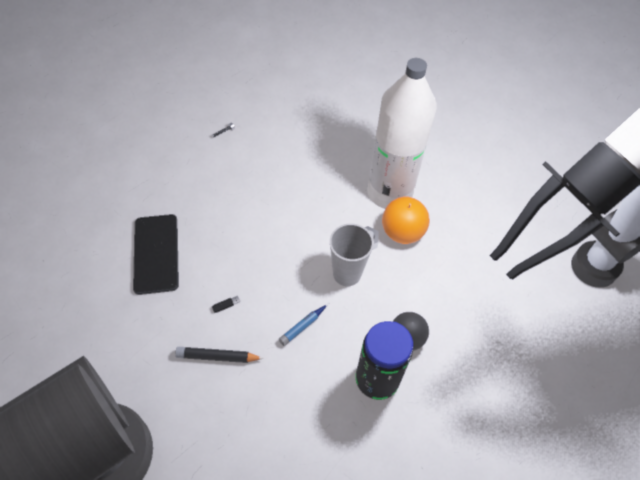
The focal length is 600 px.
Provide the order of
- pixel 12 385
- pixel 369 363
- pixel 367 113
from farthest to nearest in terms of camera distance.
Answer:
pixel 367 113
pixel 12 385
pixel 369 363

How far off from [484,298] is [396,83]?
0.394 m

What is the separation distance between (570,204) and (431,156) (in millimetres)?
279

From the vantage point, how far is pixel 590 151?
703 mm

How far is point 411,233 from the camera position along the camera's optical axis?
1.035m

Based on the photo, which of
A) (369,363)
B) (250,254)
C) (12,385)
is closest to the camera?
(369,363)

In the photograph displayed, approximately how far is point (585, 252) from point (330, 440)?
547 millimetres

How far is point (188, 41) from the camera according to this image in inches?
53.59

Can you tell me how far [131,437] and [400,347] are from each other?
0.404 m

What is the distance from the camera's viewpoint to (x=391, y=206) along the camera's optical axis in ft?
3.446

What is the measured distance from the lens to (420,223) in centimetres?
103.4

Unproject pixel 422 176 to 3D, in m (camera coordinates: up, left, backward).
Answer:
(0.124, -0.200, -1.173)

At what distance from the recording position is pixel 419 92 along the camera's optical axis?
0.909 m

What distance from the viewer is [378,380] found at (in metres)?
0.858

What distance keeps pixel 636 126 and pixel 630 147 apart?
0.024 m

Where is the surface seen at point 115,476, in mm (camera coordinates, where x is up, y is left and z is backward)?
(-327, 283, -832)

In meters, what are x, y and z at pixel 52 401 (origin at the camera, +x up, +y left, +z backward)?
(-0.148, 0.244, -0.550)

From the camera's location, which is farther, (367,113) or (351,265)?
(367,113)

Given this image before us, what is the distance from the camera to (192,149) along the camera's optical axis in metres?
1.193

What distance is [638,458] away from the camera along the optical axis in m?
0.899

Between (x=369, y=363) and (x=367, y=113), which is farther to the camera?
(x=367, y=113)

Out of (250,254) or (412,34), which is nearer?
(250,254)

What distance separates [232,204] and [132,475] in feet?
1.634
